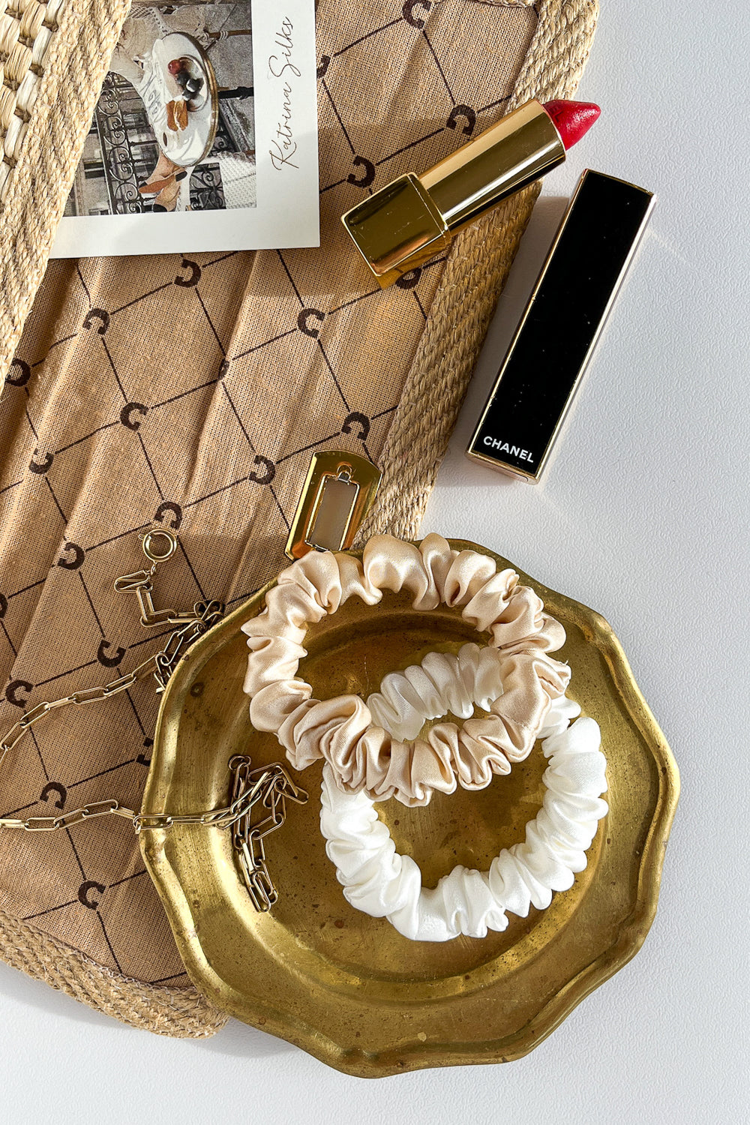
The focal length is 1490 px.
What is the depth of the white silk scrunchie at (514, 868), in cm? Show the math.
Edges: (327, 854), (605, 772)
Actual size ≈ 6.8 cm
Size in pixels = √((605 − 327)² + (854 − 772)²) = 290 px
Depth = focal length × actual size / size in pixels = 1490 × 6.8 / 290 = 34.9 cm
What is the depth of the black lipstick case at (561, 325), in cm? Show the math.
Edges: (622, 179), (501, 469)
Actual size ≈ 7.5 cm
Size in pixels = √((622 − 501)² + (469 − 179)²) = 314 px
Depth = focal length × actual size / size in pixels = 1490 × 7.5 / 314 = 35.6 cm
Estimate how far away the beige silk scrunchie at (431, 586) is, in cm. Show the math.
Edges: (245, 677), (569, 677)
Actual size ≈ 7.3 cm
Size in pixels = 569 − 245 = 324 px
Depth = focal length × actual size / size in pixels = 1490 × 7.3 / 324 = 33.6 cm
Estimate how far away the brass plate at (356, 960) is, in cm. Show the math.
Edges: (142, 808), (675, 808)
Actual size ≈ 13.1 cm
Size in pixels = 675 − 142 = 533 px
Depth = focal length × actual size / size in pixels = 1490 × 13.1 / 533 = 36.6 cm
